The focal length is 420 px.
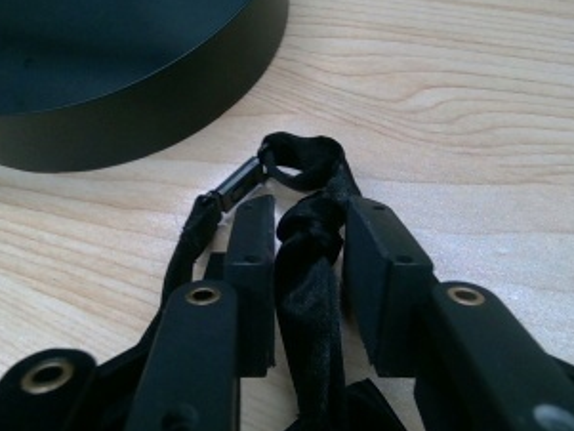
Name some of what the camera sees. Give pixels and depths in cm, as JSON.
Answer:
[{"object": "small metal clasp", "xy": [241, 184], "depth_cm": 11.1}, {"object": "black velvet strap", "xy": [306, 161], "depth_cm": 11.2}]

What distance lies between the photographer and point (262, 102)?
146 mm

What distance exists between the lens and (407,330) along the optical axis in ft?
0.246

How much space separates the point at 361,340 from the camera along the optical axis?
0.091m

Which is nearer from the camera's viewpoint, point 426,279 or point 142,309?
point 426,279

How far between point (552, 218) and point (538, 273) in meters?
0.018

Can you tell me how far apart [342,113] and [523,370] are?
104 mm

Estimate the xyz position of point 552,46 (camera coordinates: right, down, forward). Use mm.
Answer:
(93, -59, 147)

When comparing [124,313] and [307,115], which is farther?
[307,115]

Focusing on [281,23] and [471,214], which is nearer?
[471,214]

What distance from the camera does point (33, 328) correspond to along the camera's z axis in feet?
0.376

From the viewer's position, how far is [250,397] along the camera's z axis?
0.103 metres

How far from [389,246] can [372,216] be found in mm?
12

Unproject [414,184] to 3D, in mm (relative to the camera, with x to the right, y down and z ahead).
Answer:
(39, -10, 127)

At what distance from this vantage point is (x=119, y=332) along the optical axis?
11.2 centimetres

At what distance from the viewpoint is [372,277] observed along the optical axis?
78mm

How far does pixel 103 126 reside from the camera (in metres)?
0.120

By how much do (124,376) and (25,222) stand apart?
93 mm
